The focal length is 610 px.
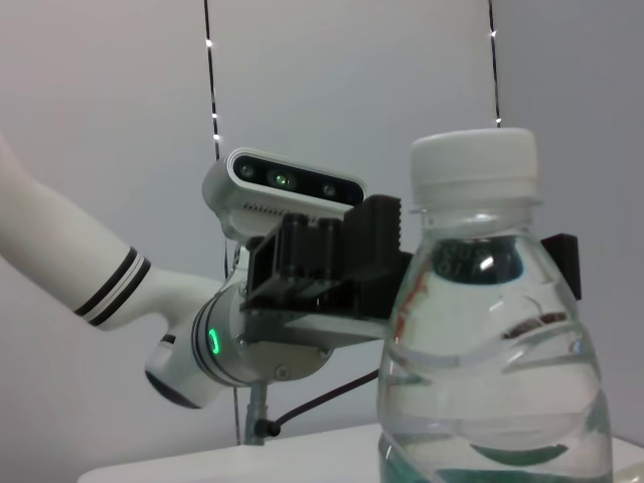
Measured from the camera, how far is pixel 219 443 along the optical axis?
80.9 cm

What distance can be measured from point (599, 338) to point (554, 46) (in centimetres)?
36.6

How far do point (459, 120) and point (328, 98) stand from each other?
0.195 meters

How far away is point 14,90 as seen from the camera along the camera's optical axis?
30.13 inches

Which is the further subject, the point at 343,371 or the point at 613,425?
the point at 343,371

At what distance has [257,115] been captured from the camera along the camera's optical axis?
834 millimetres

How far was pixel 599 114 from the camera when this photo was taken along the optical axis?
70.9 centimetres

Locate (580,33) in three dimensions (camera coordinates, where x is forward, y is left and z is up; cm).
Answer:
(72.9, -29.7, 24.8)

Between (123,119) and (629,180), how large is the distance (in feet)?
2.017

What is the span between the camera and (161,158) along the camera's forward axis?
0.805m

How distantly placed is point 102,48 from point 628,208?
0.668 meters

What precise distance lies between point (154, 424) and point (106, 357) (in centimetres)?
10.6

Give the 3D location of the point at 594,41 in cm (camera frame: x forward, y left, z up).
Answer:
(70.8, -30.5, 23.2)

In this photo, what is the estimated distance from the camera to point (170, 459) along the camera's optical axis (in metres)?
0.761

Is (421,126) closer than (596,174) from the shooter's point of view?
No

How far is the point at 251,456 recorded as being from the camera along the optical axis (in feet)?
2.470

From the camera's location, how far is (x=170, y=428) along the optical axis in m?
0.794

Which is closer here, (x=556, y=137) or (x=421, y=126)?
(x=556, y=137)

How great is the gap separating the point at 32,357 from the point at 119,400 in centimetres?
11.7

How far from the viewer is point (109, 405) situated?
0.775 metres

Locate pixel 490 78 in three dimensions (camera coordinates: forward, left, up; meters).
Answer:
(0.899, -0.237, 0.241)
